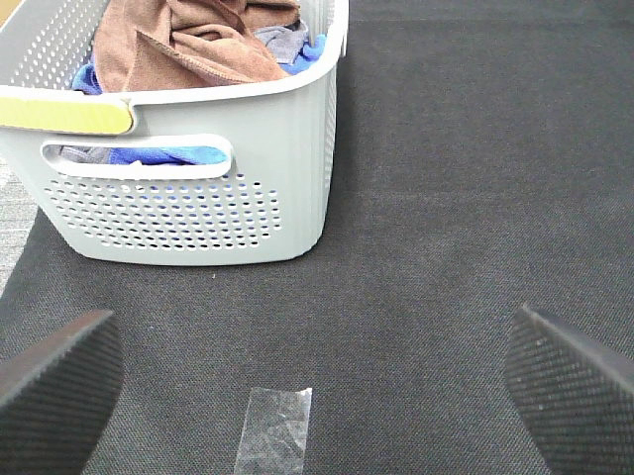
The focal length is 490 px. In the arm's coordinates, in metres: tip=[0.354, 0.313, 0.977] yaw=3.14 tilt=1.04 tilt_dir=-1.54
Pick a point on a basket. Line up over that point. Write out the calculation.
Basket: pixel (198, 188)
Spot straight below the gripper: below the picture
Gap right in the picture ≈ -0.084 m
Gap up in the picture ≈ 0.174 m
Picture right, in the arm's axes = (cos(yaw), sin(yaw)) = (cos(3.14), sin(3.14)) = (-1.000, 0.002)
Picture up, in the arm's axes = (-sin(yaw), cos(yaw)) = (-0.002, -1.000)
Move = gap right * picture right + gap up * picture up = -0.084 * (-1.000, 0.002) + 0.174 * (-0.002, -1.000) = (0.084, -0.174) m
Target = tip + move = (0.354, 0.313) + (0.084, -0.174) = (0.438, 0.139) m
Distance to move = sqrt(0.084^2 + (-0.174)^2) = 0.193 m
Lined up before the move (within 0.02 m)? 0.193 >= 0.02, so no
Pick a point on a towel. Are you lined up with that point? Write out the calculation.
Towel: pixel (187, 45)
Spot straight below the gripper: below the picture
Gap right in the picture ≈ -0.130 m
Gap up in the picture ≈ 0.382 m
Picture right, in the arm's axes = (cos(yaw), sin(yaw)) = (cos(3.14), sin(3.14)) = (-1.000, 0.002)
Picture up, in the arm's axes = (-sin(yaw), cos(yaw)) = (-0.002, -1.000)
Move = gap right * picture right + gap up * picture up = -0.130 * (-1.000, 0.002) + 0.382 * (-0.002, -1.000) = (0.129, -0.382) m
Target = tip + move = (0.354, 0.313) + (0.129, -0.382) = (0.483, -0.069) m
Distance to move = sqrt(0.129^2 + (-0.382)^2) = 0.403 m
Lined up (within 0.02 m)? 0.403 >= 0.02, so no
